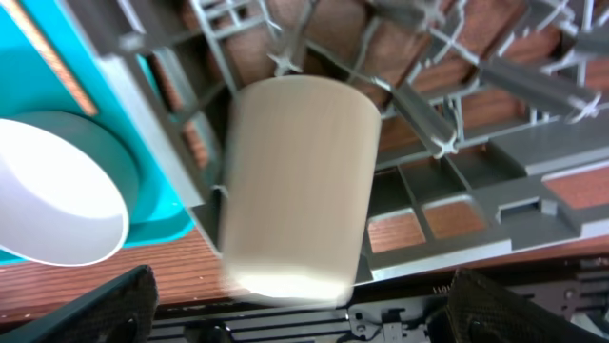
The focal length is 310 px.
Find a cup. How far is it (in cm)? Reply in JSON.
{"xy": [300, 181], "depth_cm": 12.2}
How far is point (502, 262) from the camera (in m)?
0.28
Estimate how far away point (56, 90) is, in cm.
21.2
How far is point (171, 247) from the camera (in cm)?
28.8
